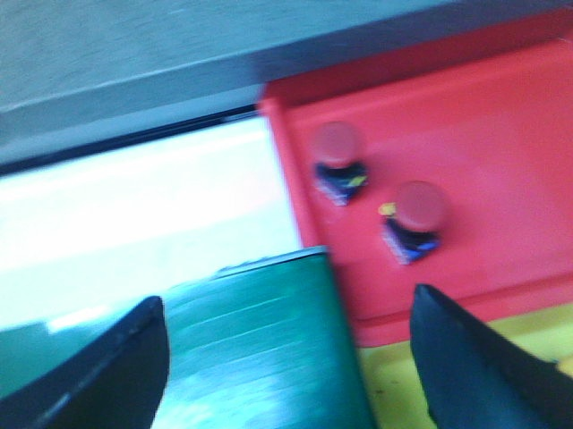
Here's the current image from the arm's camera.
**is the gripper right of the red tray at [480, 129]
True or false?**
false

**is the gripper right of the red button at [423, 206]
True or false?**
false

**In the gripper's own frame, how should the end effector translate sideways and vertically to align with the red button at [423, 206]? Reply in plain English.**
Go 0.090m to the right and 0.035m down.

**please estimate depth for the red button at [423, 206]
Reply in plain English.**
I'd say 0.300m.

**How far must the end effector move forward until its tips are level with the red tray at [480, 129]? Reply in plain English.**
About 0.305m.

